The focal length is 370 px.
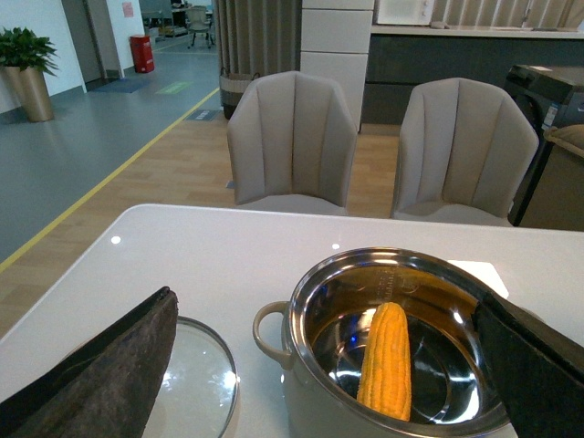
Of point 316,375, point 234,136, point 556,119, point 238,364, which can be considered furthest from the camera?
point 556,119

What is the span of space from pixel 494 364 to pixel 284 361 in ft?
0.91

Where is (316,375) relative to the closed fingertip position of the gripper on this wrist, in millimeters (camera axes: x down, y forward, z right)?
(108, 211, 13)

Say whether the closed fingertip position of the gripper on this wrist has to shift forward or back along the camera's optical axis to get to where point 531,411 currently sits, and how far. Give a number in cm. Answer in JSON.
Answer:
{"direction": "back", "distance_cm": 2.2}

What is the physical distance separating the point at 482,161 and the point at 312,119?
65.7 cm

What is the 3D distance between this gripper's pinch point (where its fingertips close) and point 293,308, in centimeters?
28.8

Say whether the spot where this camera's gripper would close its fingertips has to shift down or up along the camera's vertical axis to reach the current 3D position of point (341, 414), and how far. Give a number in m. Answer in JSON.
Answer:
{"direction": "down", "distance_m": 0.133}

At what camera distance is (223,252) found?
2.318ft

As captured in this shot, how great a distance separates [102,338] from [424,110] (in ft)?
4.59

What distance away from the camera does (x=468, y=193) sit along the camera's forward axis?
142.6 cm

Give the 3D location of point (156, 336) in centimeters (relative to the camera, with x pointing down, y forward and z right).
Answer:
(2.6, 8.6, -3.2)

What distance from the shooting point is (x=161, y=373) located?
91 mm

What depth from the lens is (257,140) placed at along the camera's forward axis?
140.5 centimetres

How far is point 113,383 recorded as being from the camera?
0.230 feet

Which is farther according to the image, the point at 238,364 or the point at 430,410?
the point at 238,364

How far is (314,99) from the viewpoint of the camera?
53.16 inches

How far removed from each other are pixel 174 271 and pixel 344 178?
877mm

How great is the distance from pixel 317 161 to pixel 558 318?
3.340 ft

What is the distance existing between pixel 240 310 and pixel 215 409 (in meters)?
0.17

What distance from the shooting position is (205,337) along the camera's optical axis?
520 millimetres

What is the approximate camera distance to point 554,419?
0.243 feet

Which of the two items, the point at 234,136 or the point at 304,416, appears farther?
the point at 234,136

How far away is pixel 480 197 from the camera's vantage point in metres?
1.41

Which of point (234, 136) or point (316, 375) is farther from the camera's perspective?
point (234, 136)

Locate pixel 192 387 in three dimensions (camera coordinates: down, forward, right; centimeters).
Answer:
(20.2, 45.1, -12.2)

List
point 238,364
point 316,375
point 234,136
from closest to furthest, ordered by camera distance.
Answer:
point 316,375 < point 238,364 < point 234,136

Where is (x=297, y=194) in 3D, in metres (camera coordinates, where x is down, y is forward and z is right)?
(-0.125, 1.531, 0.028)
